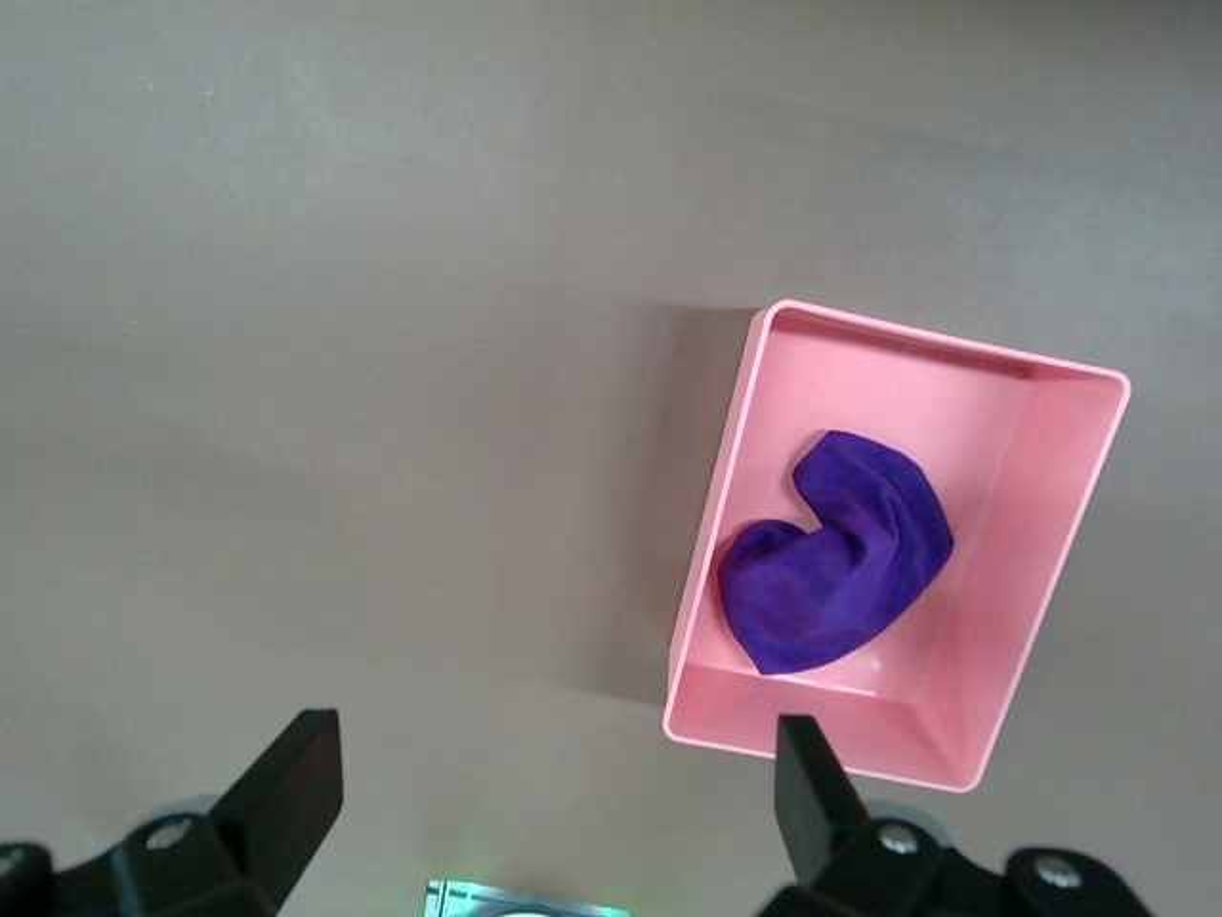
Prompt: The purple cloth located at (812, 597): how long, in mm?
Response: about 200 millimetres

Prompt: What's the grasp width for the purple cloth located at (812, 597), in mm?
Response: about 116 millimetres

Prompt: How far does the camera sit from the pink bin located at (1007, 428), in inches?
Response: about 22.8 inches

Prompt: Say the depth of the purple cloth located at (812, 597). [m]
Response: about 0.561 metres

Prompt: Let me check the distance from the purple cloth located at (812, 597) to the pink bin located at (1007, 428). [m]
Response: about 0.205 metres

